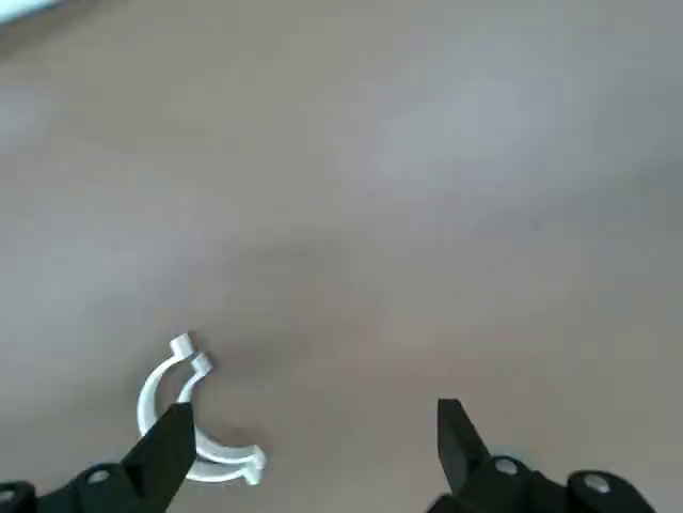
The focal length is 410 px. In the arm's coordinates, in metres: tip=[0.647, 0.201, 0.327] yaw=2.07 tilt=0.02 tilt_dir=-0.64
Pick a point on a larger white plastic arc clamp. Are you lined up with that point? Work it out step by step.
Larger white plastic arc clamp: pixel (228, 464)
Going straight down, the gripper lands at: (340, 271)
Gap right in the image ~ -0.139 m
Gap up in the image ~ -0.235 m
Image right, in the arm's axes = (cos(yaw), sin(yaw)) = (cos(2.07), sin(2.07)) = (-0.479, 0.878)
Image up, in the arm's axes = (-sin(yaw), cos(yaw)) = (-0.878, -0.479)
Move = gap right * image right + gap up * image up = -0.139 * (-0.479, 0.878) + (-0.235) * (-0.878, -0.479) = (0.273, -0.009) m
New position = tip + move = (0.647, 0.201) + (0.273, -0.009) = (0.920, 0.192) m
Length of the move = sqrt(0.273**2 + (-0.009)**2) = 0.273 m
Lined up (within 0.02 m)? 0.273 >= 0.02, so no
